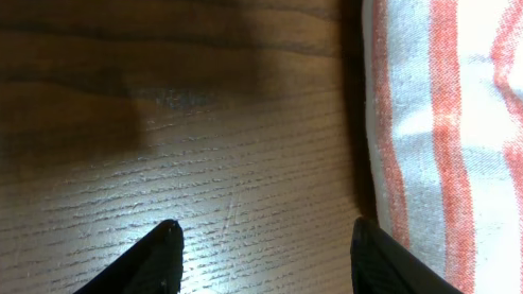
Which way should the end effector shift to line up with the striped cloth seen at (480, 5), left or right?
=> right
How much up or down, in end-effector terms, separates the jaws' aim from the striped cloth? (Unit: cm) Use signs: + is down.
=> -5.2
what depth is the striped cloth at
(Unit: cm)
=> 12.8
